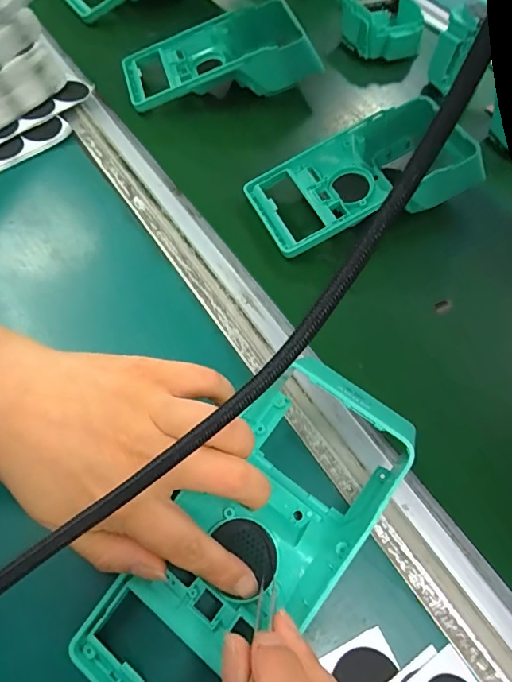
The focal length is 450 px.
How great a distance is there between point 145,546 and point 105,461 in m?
0.041

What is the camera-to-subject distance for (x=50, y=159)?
1.263 feet

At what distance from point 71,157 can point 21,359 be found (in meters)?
0.251

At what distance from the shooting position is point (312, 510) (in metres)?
0.244

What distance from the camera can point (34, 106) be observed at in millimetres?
395

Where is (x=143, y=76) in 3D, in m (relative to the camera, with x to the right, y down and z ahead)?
(-0.111, -0.261, 0.448)

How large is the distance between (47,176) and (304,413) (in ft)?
0.953

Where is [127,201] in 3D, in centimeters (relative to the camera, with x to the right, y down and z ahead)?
(-10.3, -11.2, 36.5)

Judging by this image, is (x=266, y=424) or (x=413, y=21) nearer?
(x=266, y=424)

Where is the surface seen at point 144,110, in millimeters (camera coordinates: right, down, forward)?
(-105, -217, 427)

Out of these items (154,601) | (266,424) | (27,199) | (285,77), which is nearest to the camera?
(154,601)

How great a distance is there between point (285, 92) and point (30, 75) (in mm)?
230

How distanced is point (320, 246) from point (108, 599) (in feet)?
0.874

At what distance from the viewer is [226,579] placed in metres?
0.206

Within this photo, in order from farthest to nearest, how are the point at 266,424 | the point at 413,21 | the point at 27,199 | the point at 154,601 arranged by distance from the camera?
1. the point at 413,21
2. the point at 27,199
3. the point at 266,424
4. the point at 154,601

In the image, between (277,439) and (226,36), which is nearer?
(277,439)

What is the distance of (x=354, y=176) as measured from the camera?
376 mm

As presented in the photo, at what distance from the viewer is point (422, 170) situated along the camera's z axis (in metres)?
0.114

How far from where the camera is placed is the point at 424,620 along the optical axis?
230 millimetres

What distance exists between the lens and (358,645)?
221 mm

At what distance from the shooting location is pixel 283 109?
0.451 metres

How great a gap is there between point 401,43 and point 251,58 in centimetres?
18.8

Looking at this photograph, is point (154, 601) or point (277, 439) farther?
point (277, 439)
